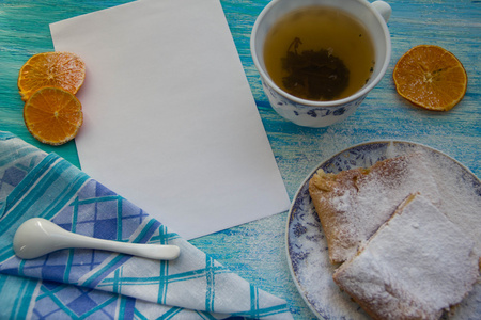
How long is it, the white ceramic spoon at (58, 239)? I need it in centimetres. 11.8
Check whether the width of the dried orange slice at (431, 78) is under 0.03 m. Nope
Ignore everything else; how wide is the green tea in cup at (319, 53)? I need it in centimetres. 8.1
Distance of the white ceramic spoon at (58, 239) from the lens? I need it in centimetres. 44.6
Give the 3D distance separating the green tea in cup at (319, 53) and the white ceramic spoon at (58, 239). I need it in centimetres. 23.3
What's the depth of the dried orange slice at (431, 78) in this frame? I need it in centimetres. 48.7
